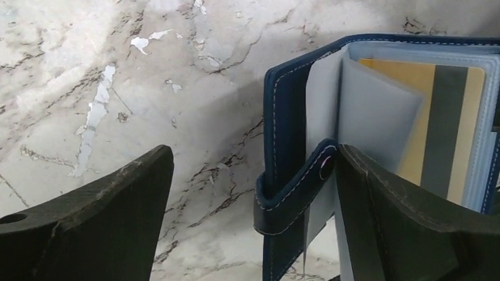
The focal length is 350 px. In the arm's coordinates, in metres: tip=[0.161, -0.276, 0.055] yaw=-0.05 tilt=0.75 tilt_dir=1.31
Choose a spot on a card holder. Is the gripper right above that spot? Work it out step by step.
Card holder: at (290, 185)
Going straight down, the gripper lands at: (243, 132)
Gap right in the picture ≈ 0.010 m
Gap up in the picture ≈ -0.007 m
Picture right, in the arm's axes = (cos(yaw), sin(yaw)) = (cos(-0.05), sin(-0.05)) = (0.999, -0.050)
Picture up, in the arm's axes = (-sin(yaw), cos(yaw)) = (0.050, 0.999)
Move = gap right * picture right + gap up * picture up = 0.010 * (0.999, -0.050) + (-0.007) * (0.050, 0.999) = (0.010, -0.007) m
New position = tip + move = (0.161, -0.276) + (0.010, -0.007) = (0.171, -0.283) m
Distance to move = sqrt(0.010^2 + (-0.007)^2) = 0.012 m
Lined up (within 0.02 m)? 0.012 < 0.02, so yes
